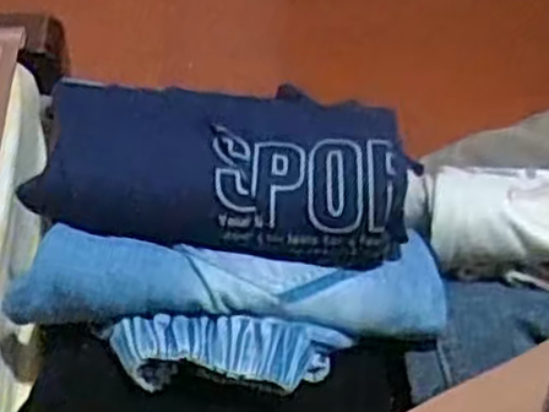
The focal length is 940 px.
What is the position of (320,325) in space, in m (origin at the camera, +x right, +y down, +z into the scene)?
(0.031, 0.082, 0.649)

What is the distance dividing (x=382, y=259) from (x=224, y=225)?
11.5 centimetres

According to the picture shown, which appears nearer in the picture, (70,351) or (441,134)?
(70,351)

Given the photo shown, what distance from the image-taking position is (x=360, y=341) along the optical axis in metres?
0.66

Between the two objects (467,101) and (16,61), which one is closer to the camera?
(16,61)

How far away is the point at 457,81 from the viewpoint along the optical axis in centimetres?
173.0

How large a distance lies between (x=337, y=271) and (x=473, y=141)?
228 mm

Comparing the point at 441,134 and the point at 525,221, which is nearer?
the point at 525,221

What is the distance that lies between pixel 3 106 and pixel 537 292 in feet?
1.49

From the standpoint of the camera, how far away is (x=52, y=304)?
635 mm

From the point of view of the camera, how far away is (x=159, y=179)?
0.66 m

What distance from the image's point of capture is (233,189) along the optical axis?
2.058 ft

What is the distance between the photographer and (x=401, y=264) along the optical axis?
0.67 m

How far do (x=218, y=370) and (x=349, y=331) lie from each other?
3.89 inches

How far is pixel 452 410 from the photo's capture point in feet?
1.21

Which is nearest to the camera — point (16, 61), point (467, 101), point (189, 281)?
point (189, 281)

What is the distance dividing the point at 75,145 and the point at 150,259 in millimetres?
97

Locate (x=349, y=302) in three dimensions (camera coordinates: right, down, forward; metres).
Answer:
(0.051, 0.067, 0.654)

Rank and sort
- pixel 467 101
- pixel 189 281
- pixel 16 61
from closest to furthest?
pixel 189 281 < pixel 16 61 < pixel 467 101

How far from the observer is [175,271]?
0.63 m

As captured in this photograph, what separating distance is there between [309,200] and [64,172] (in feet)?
0.56

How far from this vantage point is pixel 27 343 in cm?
71.5

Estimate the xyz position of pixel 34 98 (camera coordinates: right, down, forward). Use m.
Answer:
(-0.216, -0.097, 0.839)
